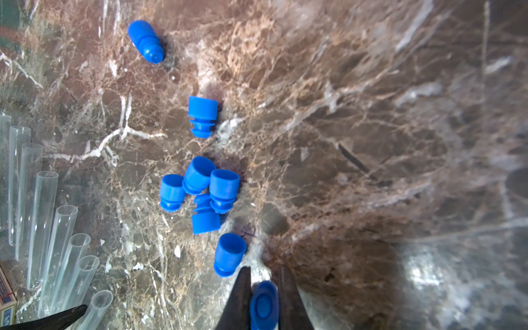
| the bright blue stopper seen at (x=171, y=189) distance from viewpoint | 11.0 cm. |
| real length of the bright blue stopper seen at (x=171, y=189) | 2.3 cm. |
